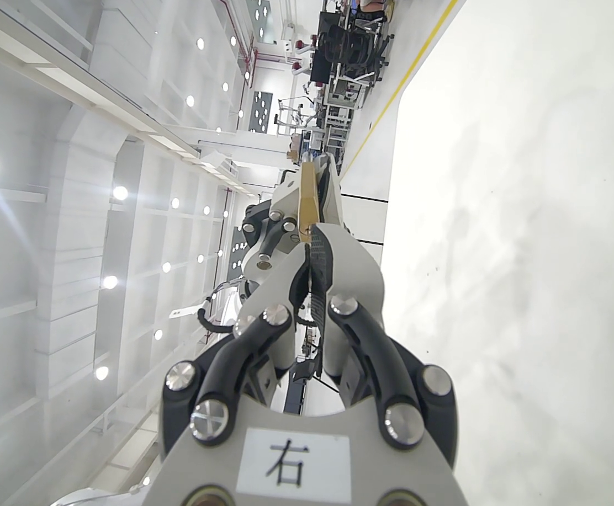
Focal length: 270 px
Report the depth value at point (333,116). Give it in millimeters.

Maybe 5344 millimeters.

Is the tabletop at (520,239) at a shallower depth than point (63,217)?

yes

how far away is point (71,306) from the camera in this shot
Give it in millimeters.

3041 millimeters or so.

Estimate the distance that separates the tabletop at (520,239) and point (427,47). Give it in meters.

Somewhere around 2.942 meters.

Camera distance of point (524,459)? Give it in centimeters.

It's about 17.1 centimeters away.

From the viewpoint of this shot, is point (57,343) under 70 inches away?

no

